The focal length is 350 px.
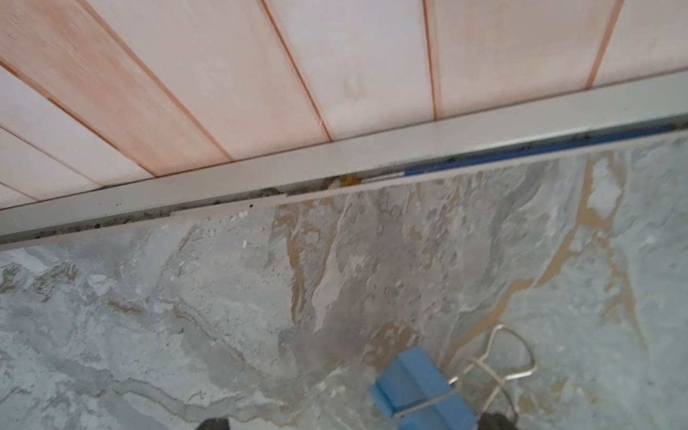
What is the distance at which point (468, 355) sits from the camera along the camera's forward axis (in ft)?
0.445

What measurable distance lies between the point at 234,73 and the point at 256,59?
14 mm

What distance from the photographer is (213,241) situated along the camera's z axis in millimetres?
197

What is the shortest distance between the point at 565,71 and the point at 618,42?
21mm

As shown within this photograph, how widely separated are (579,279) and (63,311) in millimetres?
274

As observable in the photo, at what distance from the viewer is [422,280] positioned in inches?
5.98

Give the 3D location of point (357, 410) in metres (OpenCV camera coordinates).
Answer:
(0.006, 0.075, 0.142)

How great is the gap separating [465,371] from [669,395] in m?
0.065

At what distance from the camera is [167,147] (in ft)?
0.701

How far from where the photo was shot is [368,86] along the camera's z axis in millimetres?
174

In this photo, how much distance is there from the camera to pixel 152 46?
15.8cm

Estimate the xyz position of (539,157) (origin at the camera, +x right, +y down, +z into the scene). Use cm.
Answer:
(8.7, -2.4, 15.5)

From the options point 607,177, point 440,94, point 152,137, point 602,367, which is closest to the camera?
point 602,367

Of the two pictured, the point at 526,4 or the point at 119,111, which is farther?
the point at 119,111

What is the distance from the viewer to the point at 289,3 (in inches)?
5.53

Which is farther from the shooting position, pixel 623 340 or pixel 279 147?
pixel 279 147

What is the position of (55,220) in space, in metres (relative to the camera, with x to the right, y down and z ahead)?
(-0.200, 0.004, 0.251)

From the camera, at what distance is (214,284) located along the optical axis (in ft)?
0.612

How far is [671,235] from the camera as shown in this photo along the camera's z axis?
12.7 cm

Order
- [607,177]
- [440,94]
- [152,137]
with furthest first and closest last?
[152,137] → [440,94] → [607,177]

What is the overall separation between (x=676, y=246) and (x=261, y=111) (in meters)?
0.188

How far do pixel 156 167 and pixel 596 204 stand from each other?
0.242 meters

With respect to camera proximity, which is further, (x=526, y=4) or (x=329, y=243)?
(x=329, y=243)
